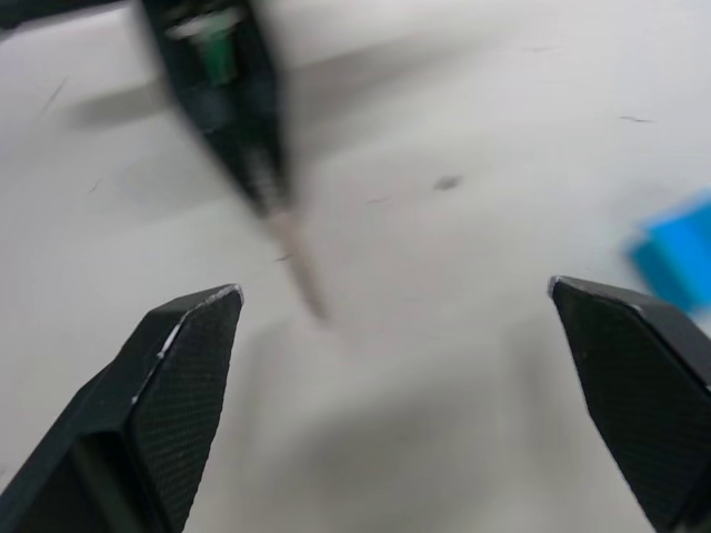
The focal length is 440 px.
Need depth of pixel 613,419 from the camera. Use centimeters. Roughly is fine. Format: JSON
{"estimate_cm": 8}
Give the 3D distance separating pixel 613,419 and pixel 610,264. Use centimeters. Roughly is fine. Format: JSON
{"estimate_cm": 8}
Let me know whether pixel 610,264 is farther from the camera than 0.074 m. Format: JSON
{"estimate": true}
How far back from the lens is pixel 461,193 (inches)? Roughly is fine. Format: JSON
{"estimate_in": 6}
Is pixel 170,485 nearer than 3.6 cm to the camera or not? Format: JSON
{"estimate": false}
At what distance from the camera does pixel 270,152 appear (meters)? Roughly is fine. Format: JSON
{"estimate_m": 0.13}
